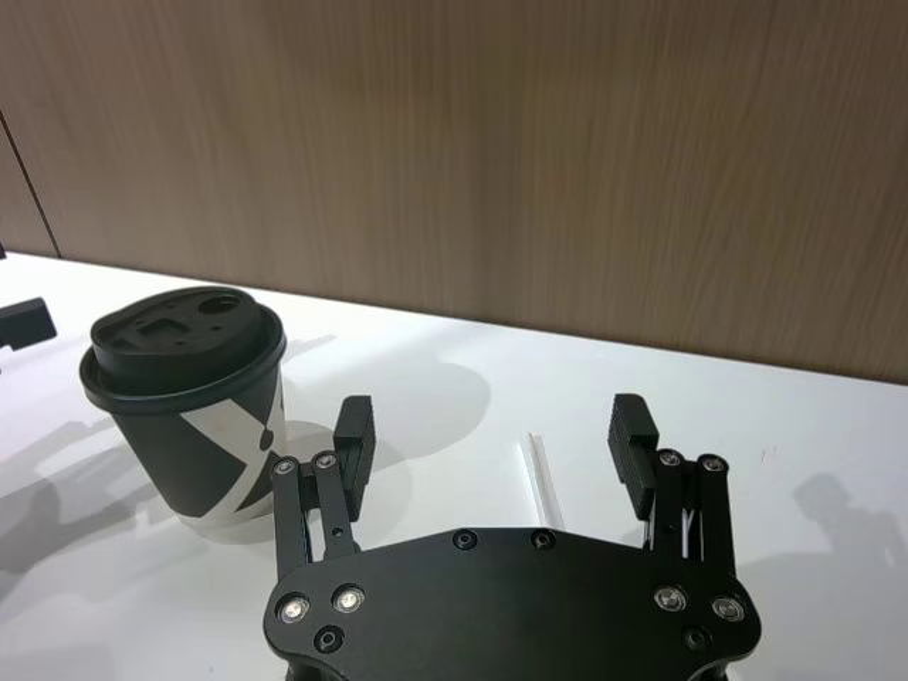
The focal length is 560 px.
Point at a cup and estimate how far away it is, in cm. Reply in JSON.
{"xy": [180, 365], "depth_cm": 22.8}
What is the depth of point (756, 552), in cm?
26.6
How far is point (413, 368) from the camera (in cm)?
40.0
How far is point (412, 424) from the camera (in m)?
0.35
